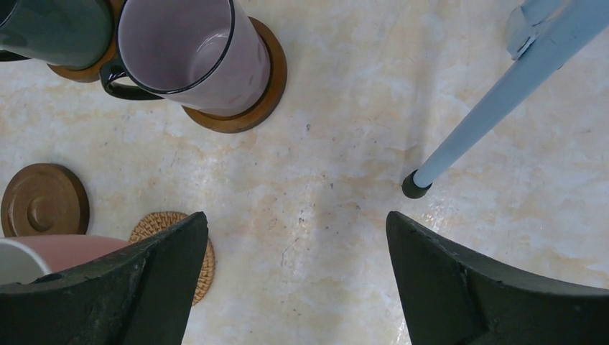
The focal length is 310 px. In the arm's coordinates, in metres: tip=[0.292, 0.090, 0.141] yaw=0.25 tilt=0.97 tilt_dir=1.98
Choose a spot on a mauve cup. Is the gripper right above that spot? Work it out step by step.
Mauve cup: pixel (187, 50)
Spot straight below the gripper: (331, 209)
Error right in the picture ≈ -0.124 m
Error up in the picture ≈ 0.139 m
Picture right, in the arm's axes = (cos(yaw), sin(yaw)) = (cos(0.25), sin(0.25)) = (0.969, 0.247)
Picture up, in the arm's axes = (-sin(yaw), cos(yaw)) = (-0.247, 0.969)
Move = error right · picture right + error up · picture up = -0.124 · (0.969, 0.247) + 0.139 · (-0.247, 0.969) = (-0.154, 0.104) m
New position = tip + move = (0.292, 0.090) + (-0.154, 0.104) = (0.138, 0.194) m
Distance to move = √((-0.154)² + 0.104²) = 0.186 m
Lined up (within 0.02 m)? 0.186 ≥ 0.02, so no
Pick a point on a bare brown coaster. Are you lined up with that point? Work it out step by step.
Bare brown coaster: pixel (43, 200)
Spot straight below the gripper: (331, 209)
Error right in the picture ≈ -0.316 m
Error up in the picture ≈ 0.005 m
Picture right, in the arm's axes = (cos(yaw), sin(yaw)) = (cos(0.25), sin(0.25)) = (0.969, 0.247)
Picture up, in the arm's axes = (-sin(yaw), cos(yaw)) = (-0.247, 0.969)
Move = error right · picture right + error up · picture up = -0.316 · (0.969, 0.247) + 0.005 · (-0.247, 0.969) = (-0.307, -0.073) m
New position = tip + move = (0.292, 0.090) + (-0.307, -0.073) = (-0.015, 0.017) m
Distance to move = √((-0.307)² + (-0.073)²) = 0.316 m
Lined up (within 0.02 m)? 0.316 ≥ 0.02, so no
